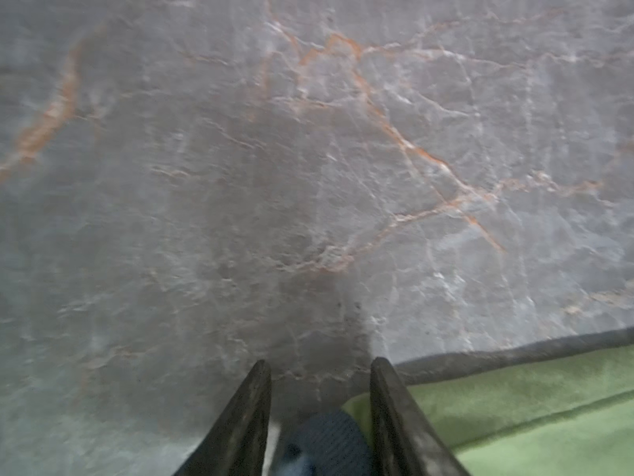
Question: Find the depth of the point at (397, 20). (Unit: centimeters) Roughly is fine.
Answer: approx. 11 cm

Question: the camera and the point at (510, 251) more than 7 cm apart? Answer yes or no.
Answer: yes

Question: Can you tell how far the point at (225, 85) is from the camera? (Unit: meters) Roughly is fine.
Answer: approx. 0.10 m

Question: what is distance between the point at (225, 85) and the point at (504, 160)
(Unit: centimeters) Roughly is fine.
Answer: approx. 11 cm

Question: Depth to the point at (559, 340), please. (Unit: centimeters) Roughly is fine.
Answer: approx. 11 cm

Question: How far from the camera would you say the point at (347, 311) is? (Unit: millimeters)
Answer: approx. 100 mm

